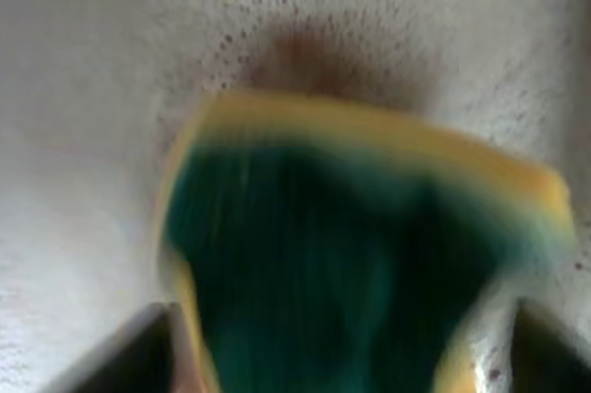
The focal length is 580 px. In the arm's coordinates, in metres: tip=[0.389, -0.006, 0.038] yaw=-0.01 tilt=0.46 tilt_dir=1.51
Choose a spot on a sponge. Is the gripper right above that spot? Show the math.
Sponge: at (347, 220)
Going straight down, the gripper lands at: (339, 318)
Error right in the image ≈ 0.001 m
Error up in the image ≈ 0.017 m
Image right, in the arm's axes = (cos(yaw), sin(yaw)) = (cos(-0.01), sin(-0.01)) = (1.000, -0.010)
Image up, in the arm's axes = (-sin(yaw), cos(yaw)) = (0.010, 1.000)
Move = error right × image right + error up × image up = 0.001 × (1.000, -0.010) + 0.017 × (0.010, 1.000) = (0.001, 0.017) m
Goal = tip + move = (0.389, -0.006) + (0.001, 0.017) = (0.390, 0.011) m
Distance to move = √(0.001² + 0.017²) = 0.017 m
Lined up (within 0.02 m)? 0.017 < 0.02, so yes
